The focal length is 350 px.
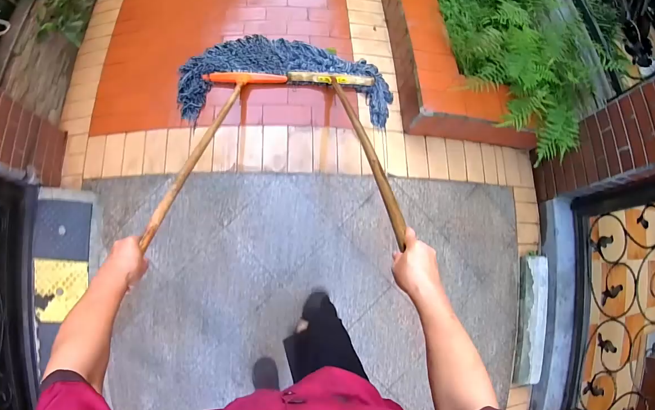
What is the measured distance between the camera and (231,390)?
117.4 cm

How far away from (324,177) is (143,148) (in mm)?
771

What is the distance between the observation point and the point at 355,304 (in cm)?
128.6

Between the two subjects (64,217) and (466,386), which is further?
(64,217)

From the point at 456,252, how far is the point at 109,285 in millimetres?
1315

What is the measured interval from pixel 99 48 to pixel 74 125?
1.440 ft

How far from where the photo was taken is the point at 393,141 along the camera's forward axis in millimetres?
1446

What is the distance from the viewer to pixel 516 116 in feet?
3.991

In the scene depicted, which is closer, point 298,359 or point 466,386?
point 466,386

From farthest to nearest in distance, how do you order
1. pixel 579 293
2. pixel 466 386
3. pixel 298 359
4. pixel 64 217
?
pixel 579 293
pixel 64 217
pixel 298 359
pixel 466 386

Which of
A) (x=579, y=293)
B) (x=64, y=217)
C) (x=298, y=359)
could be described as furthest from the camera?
(x=579, y=293)

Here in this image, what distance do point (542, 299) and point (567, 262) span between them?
0.230 m

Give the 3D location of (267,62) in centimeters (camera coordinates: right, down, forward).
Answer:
(-24.5, -63.4, 141.8)

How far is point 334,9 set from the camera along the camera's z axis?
5.168 feet

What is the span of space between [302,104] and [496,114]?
0.845 meters

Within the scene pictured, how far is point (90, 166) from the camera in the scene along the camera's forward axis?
124.3 cm

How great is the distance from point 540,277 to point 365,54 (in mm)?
1301

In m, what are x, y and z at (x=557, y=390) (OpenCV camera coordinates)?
(1.160, 0.821, 1.220)

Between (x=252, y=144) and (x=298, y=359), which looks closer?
(x=298, y=359)

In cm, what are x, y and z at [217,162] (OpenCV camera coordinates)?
(-43.4, -17.6, 133.1)

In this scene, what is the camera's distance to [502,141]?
4.892ft

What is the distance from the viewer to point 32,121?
3.221ft

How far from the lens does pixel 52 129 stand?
3.775ft
